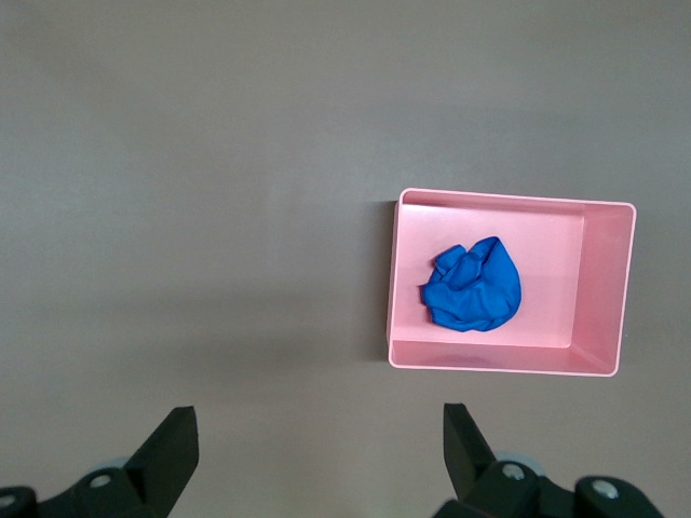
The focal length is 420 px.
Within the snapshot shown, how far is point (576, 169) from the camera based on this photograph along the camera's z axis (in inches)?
25.60

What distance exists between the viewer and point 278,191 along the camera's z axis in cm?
64.1

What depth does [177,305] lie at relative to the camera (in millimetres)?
654

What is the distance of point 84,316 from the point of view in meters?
0.65

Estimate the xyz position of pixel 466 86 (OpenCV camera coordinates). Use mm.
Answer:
(181, -265, 634)

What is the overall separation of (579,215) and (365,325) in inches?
14.90

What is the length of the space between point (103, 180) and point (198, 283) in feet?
0.69

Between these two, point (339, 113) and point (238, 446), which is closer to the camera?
point (339, 113)

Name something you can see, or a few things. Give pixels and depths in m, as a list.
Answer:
- pink bin [502, 356]: 0.630 m

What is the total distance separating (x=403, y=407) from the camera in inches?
26.76

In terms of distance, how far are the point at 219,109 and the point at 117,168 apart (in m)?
0.18

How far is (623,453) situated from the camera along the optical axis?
27.47 inches

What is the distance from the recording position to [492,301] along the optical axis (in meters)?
0.63

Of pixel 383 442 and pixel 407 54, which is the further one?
pixel 383 442

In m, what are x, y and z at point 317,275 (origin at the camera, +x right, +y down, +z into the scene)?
(-0.047, 0.023, 0.655)

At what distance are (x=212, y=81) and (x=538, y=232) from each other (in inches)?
21.75

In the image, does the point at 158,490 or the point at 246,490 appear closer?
the point at 158,490

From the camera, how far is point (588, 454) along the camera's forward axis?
0.70m
